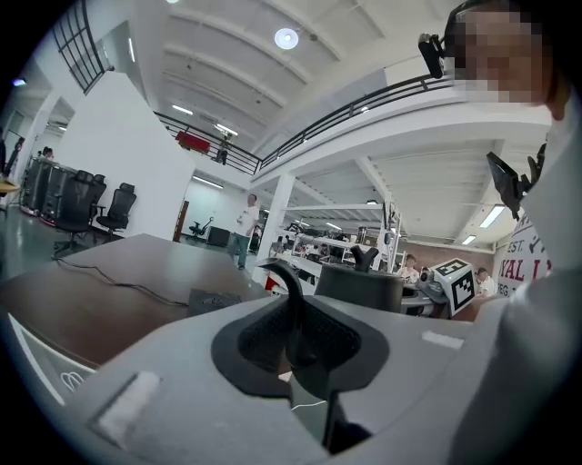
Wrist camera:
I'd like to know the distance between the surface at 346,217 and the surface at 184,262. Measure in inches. 77.8 in
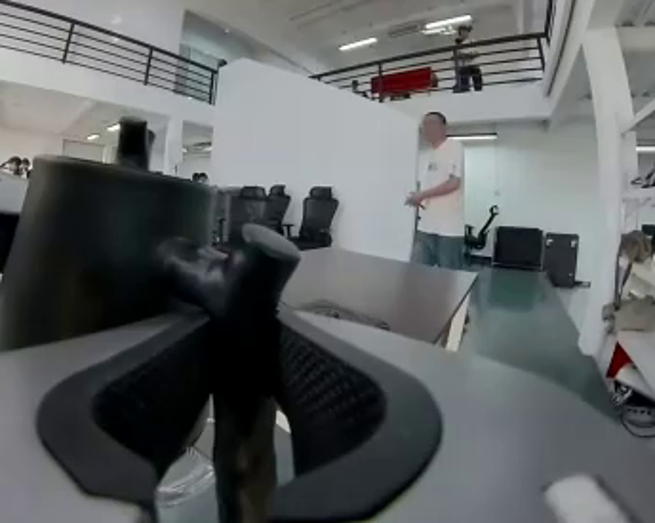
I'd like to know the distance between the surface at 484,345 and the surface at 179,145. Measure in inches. 196.2 in
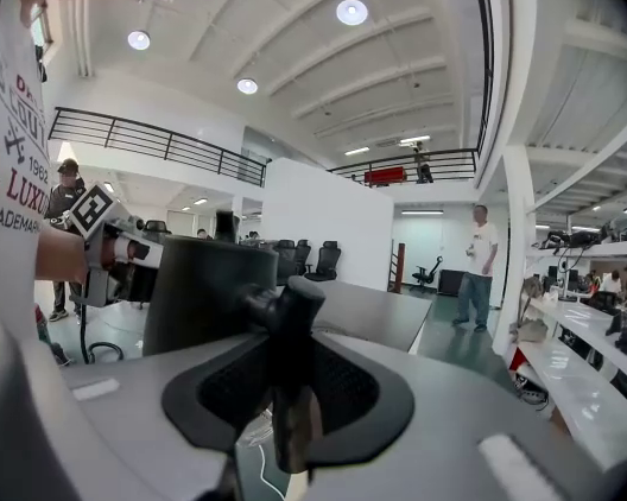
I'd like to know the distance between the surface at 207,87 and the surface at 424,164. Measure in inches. 255.2 in
